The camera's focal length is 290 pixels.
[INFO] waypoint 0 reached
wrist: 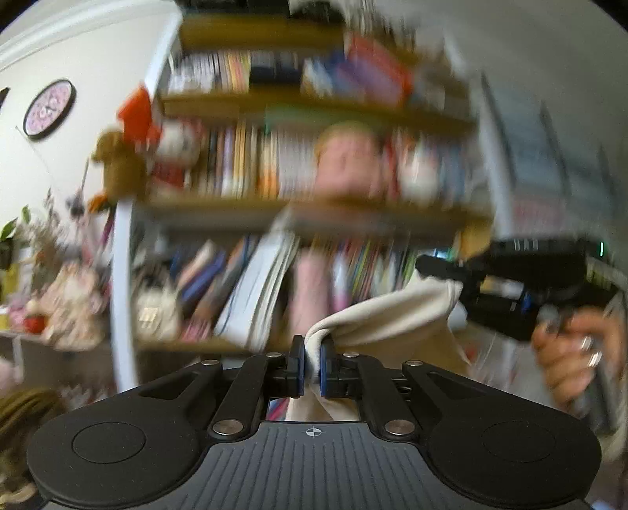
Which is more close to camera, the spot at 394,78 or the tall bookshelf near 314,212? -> the tall bookshelf near 314,212
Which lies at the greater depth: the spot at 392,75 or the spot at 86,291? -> the spot at 392,75
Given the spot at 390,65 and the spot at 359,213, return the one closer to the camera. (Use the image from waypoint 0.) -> the spot at 359,213
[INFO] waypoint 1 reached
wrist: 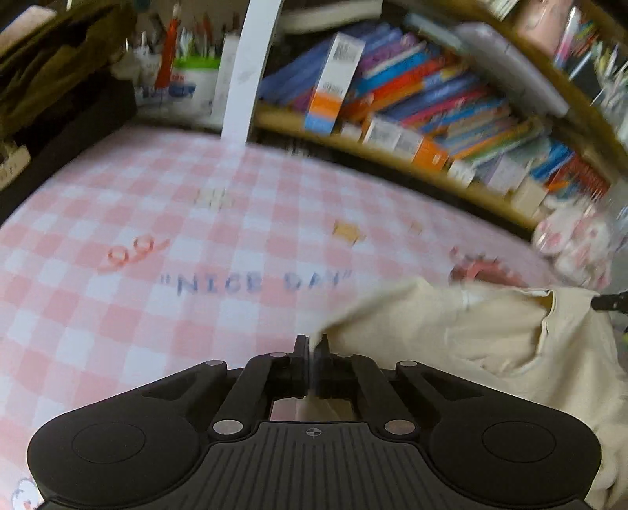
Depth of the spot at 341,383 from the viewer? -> 3.8 inches
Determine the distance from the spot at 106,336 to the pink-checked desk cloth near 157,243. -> 3.5 inches
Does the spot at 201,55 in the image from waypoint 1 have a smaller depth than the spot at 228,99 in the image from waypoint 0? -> yes
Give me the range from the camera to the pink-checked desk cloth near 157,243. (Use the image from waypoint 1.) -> 8.3 inches
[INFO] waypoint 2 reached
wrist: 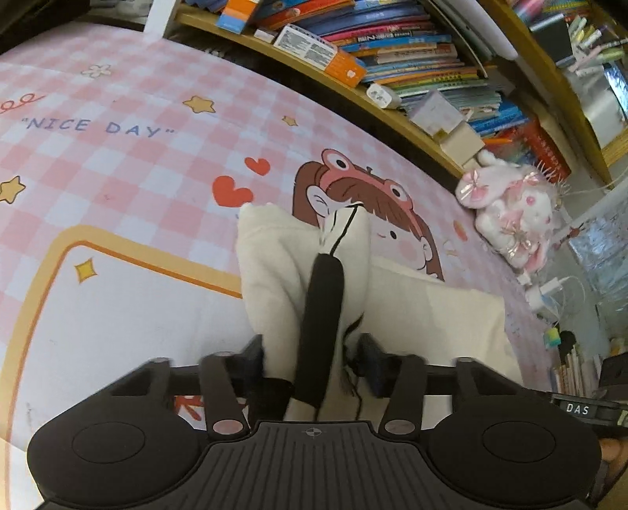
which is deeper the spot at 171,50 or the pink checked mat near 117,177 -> the spot at 171,50
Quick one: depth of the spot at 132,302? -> 5.5 inches
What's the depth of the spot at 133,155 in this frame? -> 7.2 inches
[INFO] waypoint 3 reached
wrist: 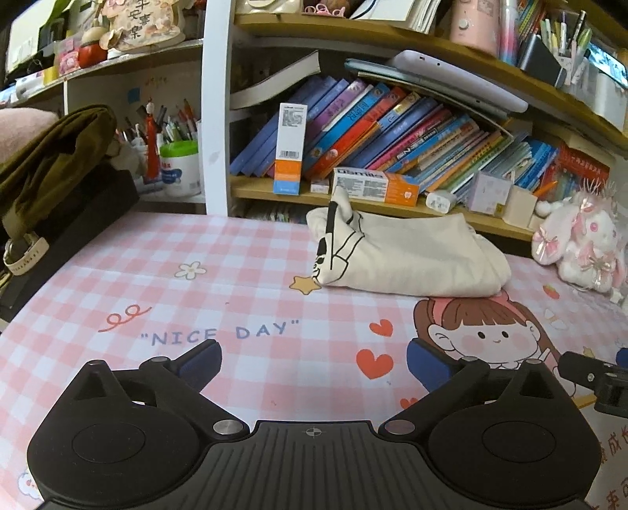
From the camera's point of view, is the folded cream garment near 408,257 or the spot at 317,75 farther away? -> the spot at 317,75
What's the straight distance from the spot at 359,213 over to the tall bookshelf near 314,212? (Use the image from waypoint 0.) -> 3.8 inches
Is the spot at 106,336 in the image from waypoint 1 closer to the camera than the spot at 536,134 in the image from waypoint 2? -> yes
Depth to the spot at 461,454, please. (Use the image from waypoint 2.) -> 1.8 inches
